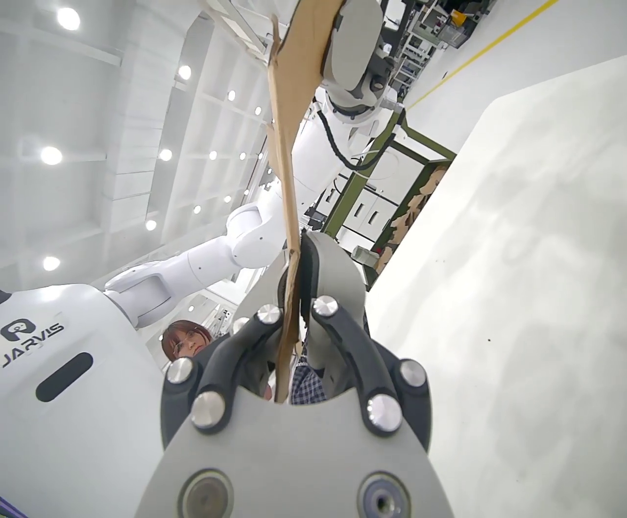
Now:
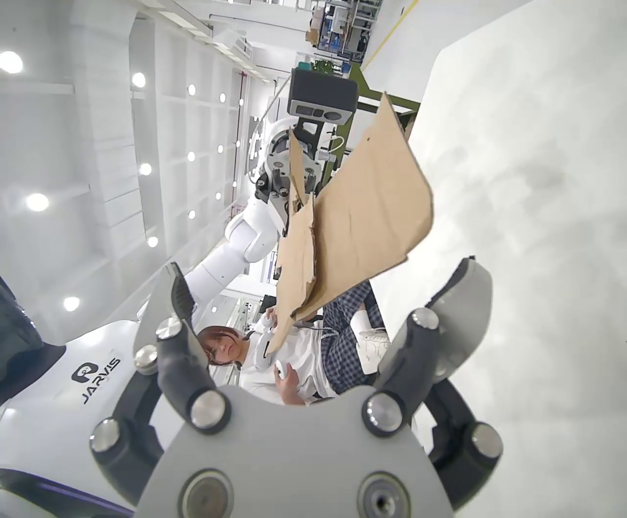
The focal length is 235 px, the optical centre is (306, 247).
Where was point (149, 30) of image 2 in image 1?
[207, 30]
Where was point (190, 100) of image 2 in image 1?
[227, 104]
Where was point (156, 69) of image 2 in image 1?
[204, 67]
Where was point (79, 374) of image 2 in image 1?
[10, 329]
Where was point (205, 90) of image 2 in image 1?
[244, 99]
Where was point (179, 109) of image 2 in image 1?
[214, 109]
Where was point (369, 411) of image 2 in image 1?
on the gripper
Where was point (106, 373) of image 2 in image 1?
[41, 337]
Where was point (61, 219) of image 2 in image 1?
[68, 178]
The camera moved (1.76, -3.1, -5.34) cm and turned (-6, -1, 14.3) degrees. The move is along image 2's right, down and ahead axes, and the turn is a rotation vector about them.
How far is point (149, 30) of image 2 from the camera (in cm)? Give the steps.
Match in image 1: (207, 30)
Lens distortion: too large to triangulate
Depth by eye ≈ 335.1 cm
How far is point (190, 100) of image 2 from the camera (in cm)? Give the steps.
Match in image 1: (227, 104)
Lens distortion: small
Corrected for the turn = (227, 104) rotated by (6, 1, -14.3) degrees = (188, 95)
Shift in y = 95 - 100 = -5 px, too small to triangulate
Depth by eye ≈ 453.6 cm
